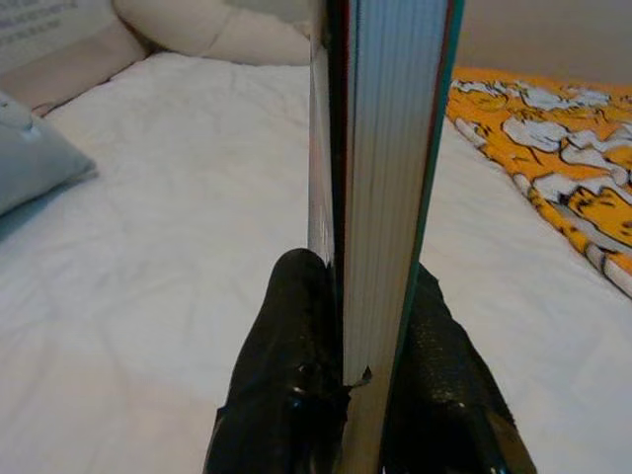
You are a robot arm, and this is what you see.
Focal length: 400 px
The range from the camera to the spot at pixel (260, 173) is 0.556 meters.
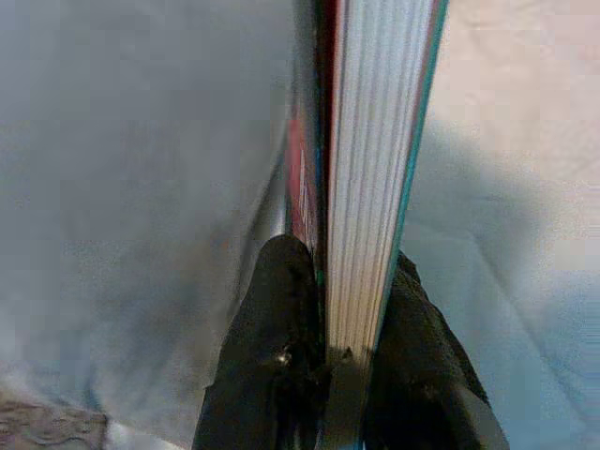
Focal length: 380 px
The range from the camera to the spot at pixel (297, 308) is 0.066 meters.
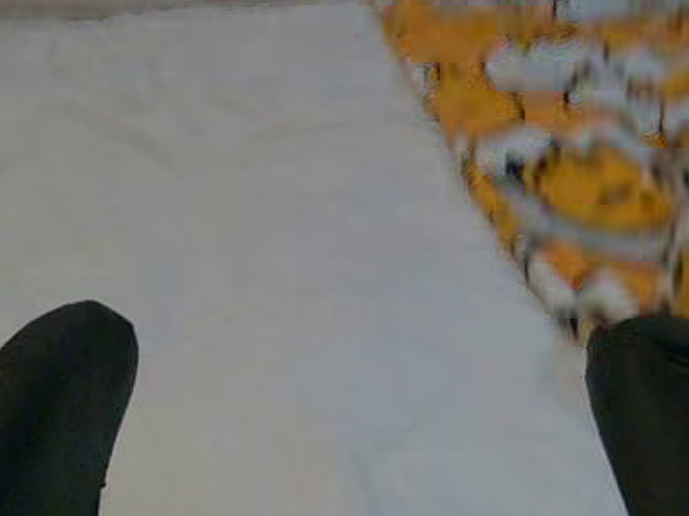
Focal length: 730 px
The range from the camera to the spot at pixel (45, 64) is 0.900 meters.
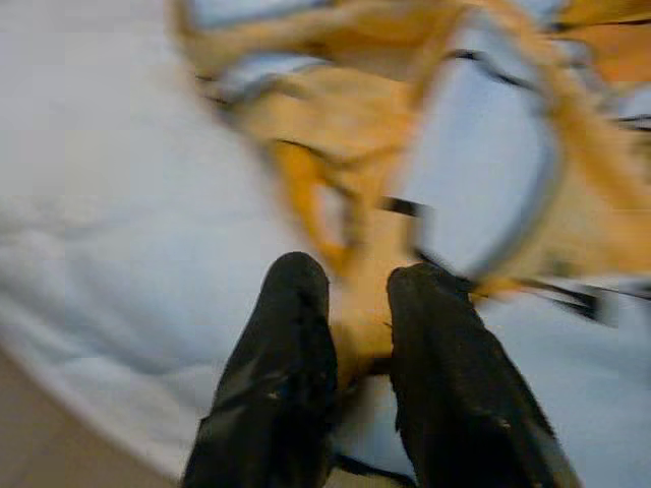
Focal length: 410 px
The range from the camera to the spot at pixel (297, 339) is 0.066 meters.
